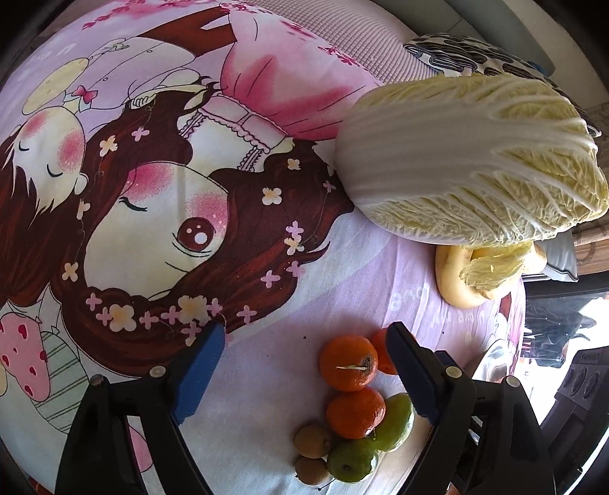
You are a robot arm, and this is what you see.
Prompt: At what distance from the camera does point [210, 288] appear, in centimetres? Just the number.
Response: 11.5

Prompt: At what distance from the camera does point [328, 340] appear, in centimetres? Just the number.
Response: 14.2

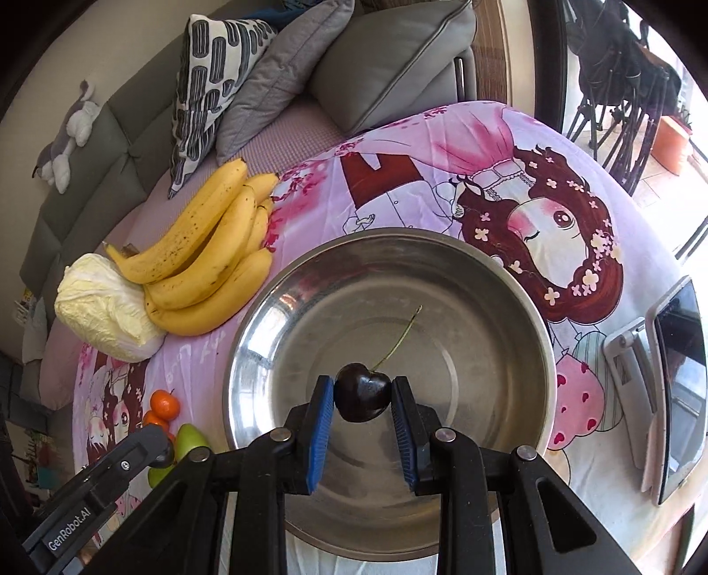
Prompt: At what distance from the camera does point [320, 320] appear, in centimetres? Just the number.
Response: 22.4

Prompt: At what distance from the camera does point [212, 377] appear, in centimetres? Just the number.
Response: 23.8

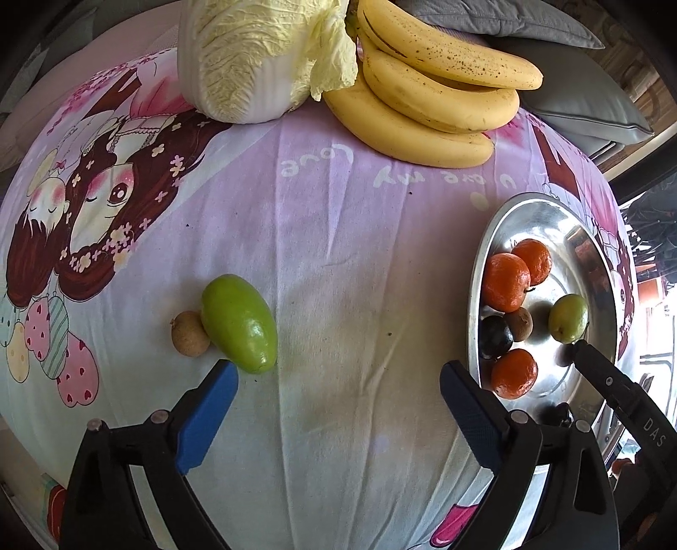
Prompt: At what distance from the camera does point [256, 273] appear, in centimetres? Just the number.
Response: 14.9

Prompt: At what distance from the camera does point [304, 132] appear, in centimetres? Just the number.
Response: 17.0

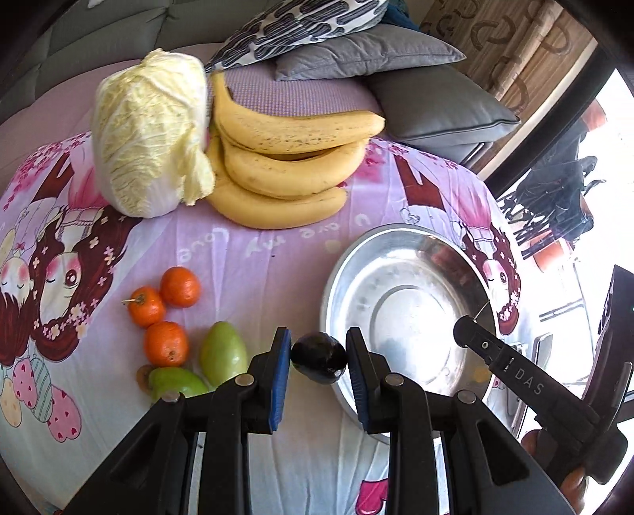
Prompt: At what distance from the camera does point [271, 239] appear, in centimetres? Just the number.
Response: 24.2

Prompt: At what distance from the camera does point [251, 196] appear, in centimetres? Just the number.
Response: 21.7

